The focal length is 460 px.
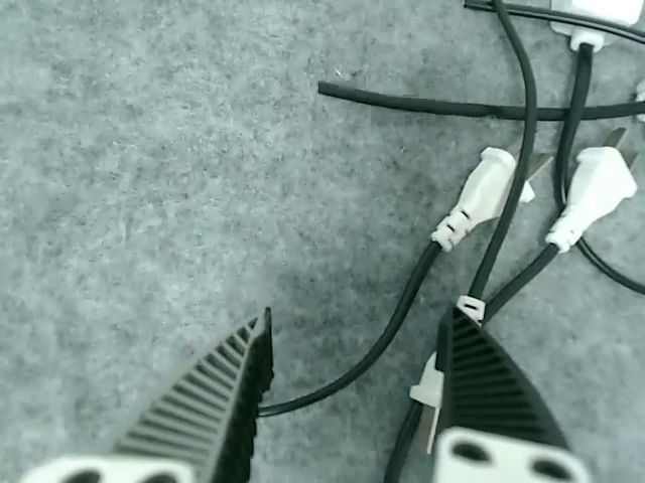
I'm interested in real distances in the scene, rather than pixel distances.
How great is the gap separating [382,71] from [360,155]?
2.9cm

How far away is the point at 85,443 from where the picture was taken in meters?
0.124

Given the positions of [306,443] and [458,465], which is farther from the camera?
[306,443]

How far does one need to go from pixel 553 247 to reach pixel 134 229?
0.125 metres

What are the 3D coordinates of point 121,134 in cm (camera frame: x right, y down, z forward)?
(-5.6, -3.0, 13.5)

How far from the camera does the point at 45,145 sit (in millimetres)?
132

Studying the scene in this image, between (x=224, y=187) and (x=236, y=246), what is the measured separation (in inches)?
0.71

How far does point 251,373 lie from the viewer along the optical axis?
0.322ft

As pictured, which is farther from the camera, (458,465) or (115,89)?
(115,89)

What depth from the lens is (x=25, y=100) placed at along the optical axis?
133 mm

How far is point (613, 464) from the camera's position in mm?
150

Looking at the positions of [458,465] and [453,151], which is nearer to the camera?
[458,465]

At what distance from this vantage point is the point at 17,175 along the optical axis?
0.130 metres

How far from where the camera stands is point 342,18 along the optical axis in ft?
0.485

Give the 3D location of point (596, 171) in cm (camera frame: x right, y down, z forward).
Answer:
(8.6, -2.0, 13.9)

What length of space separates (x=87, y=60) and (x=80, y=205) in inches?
1.72

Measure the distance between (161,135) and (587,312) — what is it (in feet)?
0.475

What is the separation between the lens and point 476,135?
0.149 metres

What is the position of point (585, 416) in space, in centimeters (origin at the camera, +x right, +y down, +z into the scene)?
(8.9, 5.8, 14.9)

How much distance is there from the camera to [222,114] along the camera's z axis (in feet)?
0.458

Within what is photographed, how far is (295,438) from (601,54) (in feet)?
0.519
